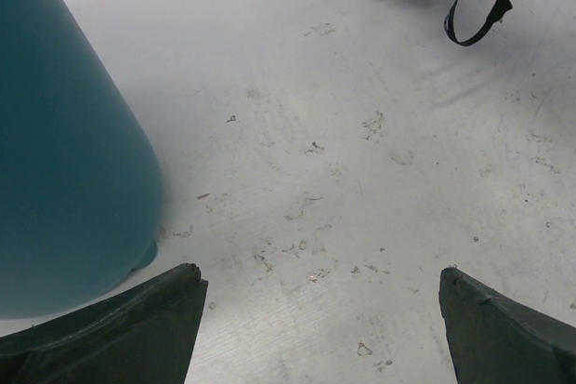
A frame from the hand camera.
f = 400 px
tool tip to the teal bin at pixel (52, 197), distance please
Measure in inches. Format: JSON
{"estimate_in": 6.7}
